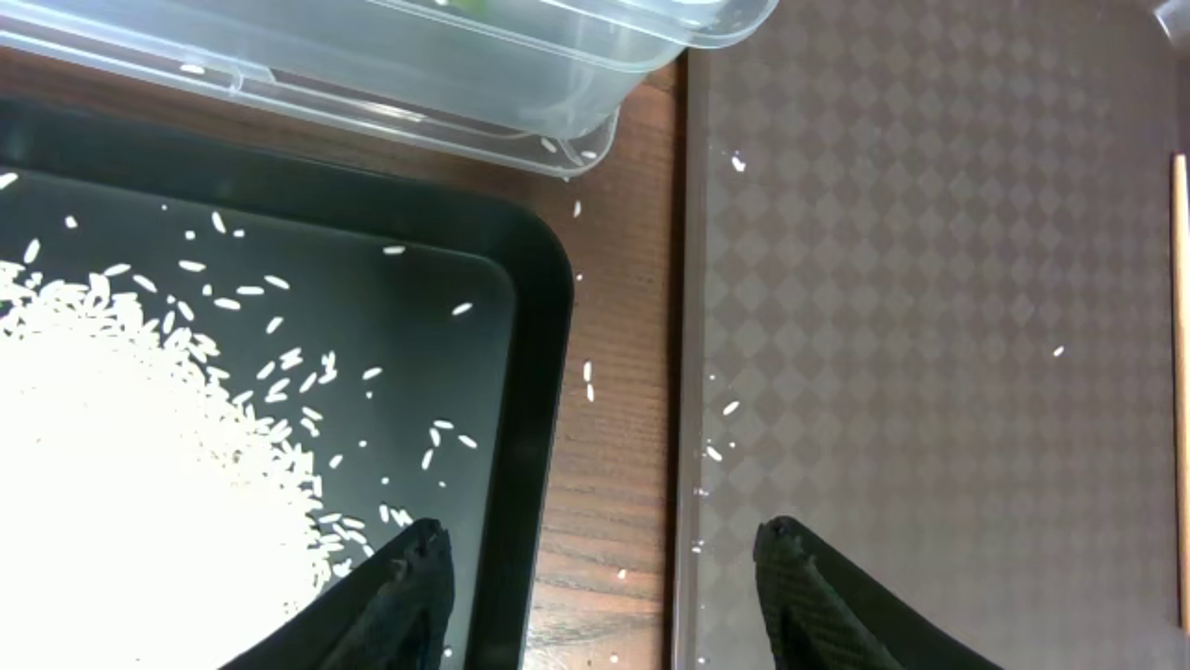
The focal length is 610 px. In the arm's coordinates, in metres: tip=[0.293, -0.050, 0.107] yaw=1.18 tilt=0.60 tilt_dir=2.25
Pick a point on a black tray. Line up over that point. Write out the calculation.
Black tray: pixel (473, 365)
Going straight down, the gripper lands at: (490, 455)
Error right in the picture: about -0.006 m
Error up in the picture: about 0.031 m
Picture right, in the arm's axes = (cos(yaw), sin(yaw)) = (cos(1.18), sin(1.18)) = (0.381, 0.925)
Picture up, in the arm's axes = (-sin(yaw), cos(yaw)) = (-0.925, 0.381)
Move = error right * picture right + error up * picture up = -0.006 * (0.381, 0.925) + 0.031 * (-0.925, 0.381) = (-0.031, 0.006) m
Target = tip + move = (0.293, -0.050) + (-0.031, 0.006) = (0.262, -0.044) m
Distance to move = sqrt((-0.031)^2 + 0.006^2) = 0.032 m
Already lined up (within 0.02 m)? 0.032 >= 0.02, so no
